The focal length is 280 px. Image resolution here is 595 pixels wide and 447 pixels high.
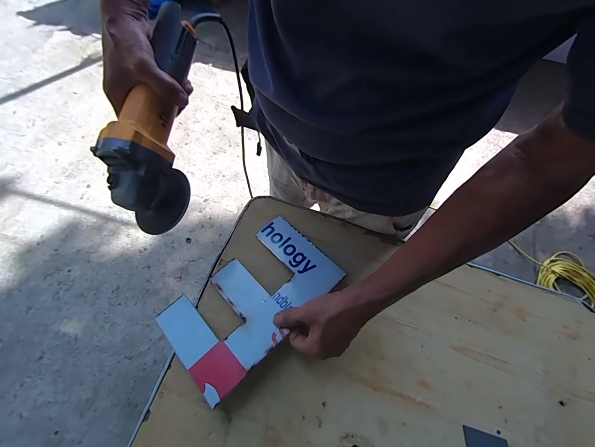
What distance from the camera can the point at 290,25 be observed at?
0.765ft

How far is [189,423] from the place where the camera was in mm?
367

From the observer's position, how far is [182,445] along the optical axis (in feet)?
1.178

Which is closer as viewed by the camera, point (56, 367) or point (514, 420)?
point (514, 420)

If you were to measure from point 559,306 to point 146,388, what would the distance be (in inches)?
48.23

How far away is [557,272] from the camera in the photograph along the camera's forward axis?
1.282 meters

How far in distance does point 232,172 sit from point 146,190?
110.8 cm

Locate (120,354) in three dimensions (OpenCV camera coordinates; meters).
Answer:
(-0.667, 0.496, 1.071)

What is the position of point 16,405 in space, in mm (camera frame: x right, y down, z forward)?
(-1001, 649, 1009)

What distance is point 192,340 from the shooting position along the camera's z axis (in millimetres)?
393

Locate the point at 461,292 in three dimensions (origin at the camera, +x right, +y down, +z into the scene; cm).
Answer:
(27.3, 11.5, 47.0)

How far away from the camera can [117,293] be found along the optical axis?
45.74 inches

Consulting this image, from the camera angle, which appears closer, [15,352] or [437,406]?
[437,406]

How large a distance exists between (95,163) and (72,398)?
1042 millimetres

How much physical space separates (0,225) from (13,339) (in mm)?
541

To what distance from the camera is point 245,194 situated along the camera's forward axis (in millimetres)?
1368

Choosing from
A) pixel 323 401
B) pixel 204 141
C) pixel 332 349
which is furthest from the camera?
pixel 204 141

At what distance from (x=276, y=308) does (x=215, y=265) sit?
12.3 cm

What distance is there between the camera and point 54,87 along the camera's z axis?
1.618 m

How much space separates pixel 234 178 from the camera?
55.32 inches

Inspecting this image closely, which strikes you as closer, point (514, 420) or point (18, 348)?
point (514, 420)

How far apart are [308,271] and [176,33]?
1.215ft

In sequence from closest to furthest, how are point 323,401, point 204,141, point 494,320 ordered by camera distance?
point 323,401 → point 494,320 → point 204,141
